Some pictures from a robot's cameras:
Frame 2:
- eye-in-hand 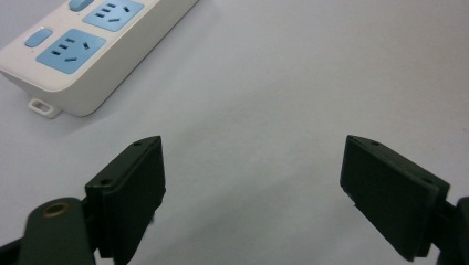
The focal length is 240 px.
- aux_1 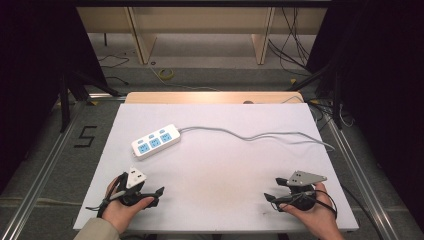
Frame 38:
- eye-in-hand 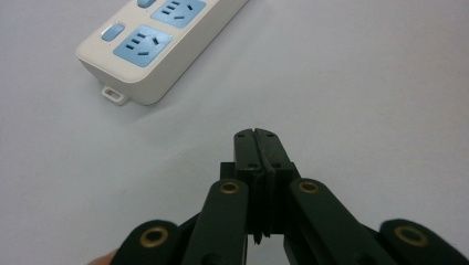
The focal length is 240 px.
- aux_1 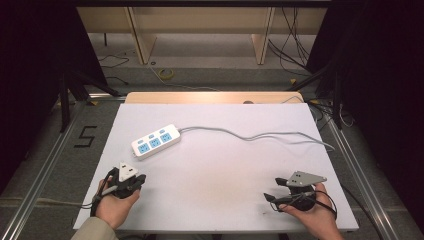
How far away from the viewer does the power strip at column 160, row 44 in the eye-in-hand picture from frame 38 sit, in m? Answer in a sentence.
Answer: The power strip at column 160, row 44 in the eye-in-hand picture from frame 38 lies at roughly 0.173 m from the camera.
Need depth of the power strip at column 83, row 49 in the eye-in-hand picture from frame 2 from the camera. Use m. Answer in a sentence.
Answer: The power strip at column 83, row 49 in the eye-in-hand picture from frame 2 has a depth from the camera of 0.156 m.
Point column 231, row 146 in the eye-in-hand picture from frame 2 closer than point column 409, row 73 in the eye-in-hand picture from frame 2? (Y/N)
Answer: Y
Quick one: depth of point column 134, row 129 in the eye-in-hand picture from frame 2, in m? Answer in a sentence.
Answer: The image puts point column 134, row 129 in the eye-in-hand picture from frame 2 at a depth of 0.159 m.
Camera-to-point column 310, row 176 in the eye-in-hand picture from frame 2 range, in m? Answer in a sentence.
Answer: Measured from the camera, point column 310, row 176 in the eye-in-hand picture from frame 2 is 0.137 m away.
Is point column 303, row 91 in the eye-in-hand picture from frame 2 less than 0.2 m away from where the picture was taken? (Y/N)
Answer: Y
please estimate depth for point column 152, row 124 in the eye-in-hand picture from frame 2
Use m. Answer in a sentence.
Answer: Relative to the camera, point column 152, row 124 in the eye-in-hand picture from frame 2 sits at a depth of 0.160 m.
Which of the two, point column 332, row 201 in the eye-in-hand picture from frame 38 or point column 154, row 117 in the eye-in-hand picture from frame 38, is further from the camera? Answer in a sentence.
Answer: Between point column 332, row 201 in the eye-in-hand picture from frame 38 and point column 154, row 117 in the eye-in-hand picture from frame 38, the more distant from the lens is point column 154, row 117 in the eye-in-hand picture from frame 38.
